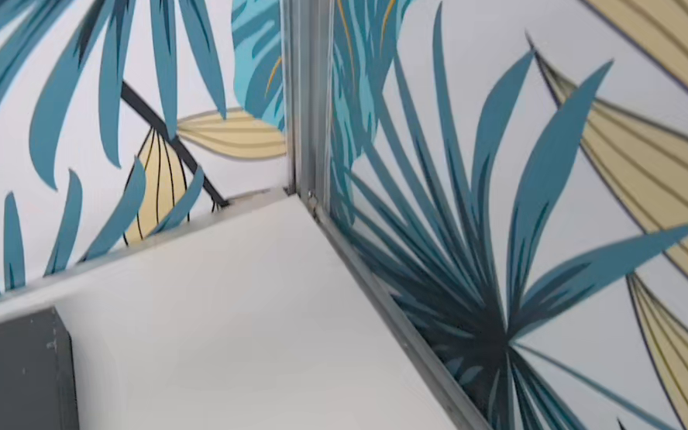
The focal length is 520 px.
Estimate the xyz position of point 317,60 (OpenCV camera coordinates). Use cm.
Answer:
(-3.1, -12.9, 50.1)

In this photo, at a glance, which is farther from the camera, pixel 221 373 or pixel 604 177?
pixel 221 373

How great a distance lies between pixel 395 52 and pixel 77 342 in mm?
342

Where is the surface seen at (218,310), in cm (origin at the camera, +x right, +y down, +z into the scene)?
(-11.4, 8.0, 45.3)

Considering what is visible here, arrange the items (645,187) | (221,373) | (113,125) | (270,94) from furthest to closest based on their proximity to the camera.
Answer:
(270,94)
(113,125)
(221,373)
(645,187)

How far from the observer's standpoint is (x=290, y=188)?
23.45 inches

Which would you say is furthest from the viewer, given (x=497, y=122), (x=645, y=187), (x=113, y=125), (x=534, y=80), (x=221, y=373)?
(x=113, y=125)

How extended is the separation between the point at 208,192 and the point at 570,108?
0.36 m

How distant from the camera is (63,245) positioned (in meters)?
0.48

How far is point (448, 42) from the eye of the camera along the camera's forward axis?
1.180 feet

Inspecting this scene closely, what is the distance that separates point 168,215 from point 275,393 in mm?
232

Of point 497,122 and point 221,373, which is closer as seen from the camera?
point 497,122

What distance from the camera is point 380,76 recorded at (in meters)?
0.44

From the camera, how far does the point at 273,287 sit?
0.47 m

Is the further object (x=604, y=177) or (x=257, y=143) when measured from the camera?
(x=257, y=143)

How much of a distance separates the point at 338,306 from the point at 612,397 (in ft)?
0.67

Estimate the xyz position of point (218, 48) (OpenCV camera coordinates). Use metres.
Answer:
(-0.115, -0.138, 0.471)

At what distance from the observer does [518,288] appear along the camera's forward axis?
373mm

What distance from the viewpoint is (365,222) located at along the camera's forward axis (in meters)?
0.55

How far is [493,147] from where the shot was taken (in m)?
0.35

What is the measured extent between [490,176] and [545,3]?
3.98 inches

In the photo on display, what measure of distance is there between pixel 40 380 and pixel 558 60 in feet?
1.23

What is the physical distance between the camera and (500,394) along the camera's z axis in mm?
431
